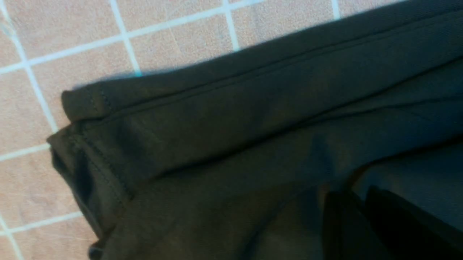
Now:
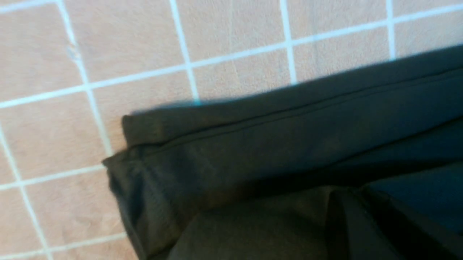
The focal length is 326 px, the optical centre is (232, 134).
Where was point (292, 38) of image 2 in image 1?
[229, 2]
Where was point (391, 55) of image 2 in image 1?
[335, 15]
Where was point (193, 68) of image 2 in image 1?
[130, 39]
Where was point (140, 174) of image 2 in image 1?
[82, 149]
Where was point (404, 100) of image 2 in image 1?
[350, 61]
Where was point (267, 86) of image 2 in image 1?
[209, 54]
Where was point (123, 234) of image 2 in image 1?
[79, 213]
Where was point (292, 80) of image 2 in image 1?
[234, 46]
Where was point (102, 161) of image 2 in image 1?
[47, 139]
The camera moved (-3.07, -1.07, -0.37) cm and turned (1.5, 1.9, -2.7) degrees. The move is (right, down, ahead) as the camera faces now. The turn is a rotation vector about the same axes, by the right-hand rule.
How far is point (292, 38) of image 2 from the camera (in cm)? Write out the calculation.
Match in image 1: (229, 2)
Lens distortion: small
Corrected for the turn = (229, 2) rotated by (-1.5, -1.9, 2.7) degrees = (224, 12)
Shift in x = 224 − 292 = -68 px
Pixels from centre = 224 − 232 = -8 px
Depth = (focal length × move right − pixels from centre × move ahead) ÷ shift = (326 × (-3.07) − (-8) × (-0.37)) ÷ (-68) = (-1000.82 − 2.96) ÷ (-68) = -1003.78 ÷ (-68) = 14.8 cm
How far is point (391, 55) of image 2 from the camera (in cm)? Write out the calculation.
Match in image 1: (335, 15)
Lens distortion: small
Corrected for the turn = (335, 15) rotated by (-1.5, -1.9, 2.7) degrees = (328, 30)
Shift in x = 328 − 391 = -63 px
Pixels from centre = 328 − 232 = 96 px
Depth = (focal length × move right − pixels from centre × move ahead) ÷ shift = (326 × (-3.07) − 96 × (-0.37)) ÷ (-63) = (-1000.82 − (-35.52)) ÷ (-63) = -965.3 ÷ (-63) = 15.3 cm
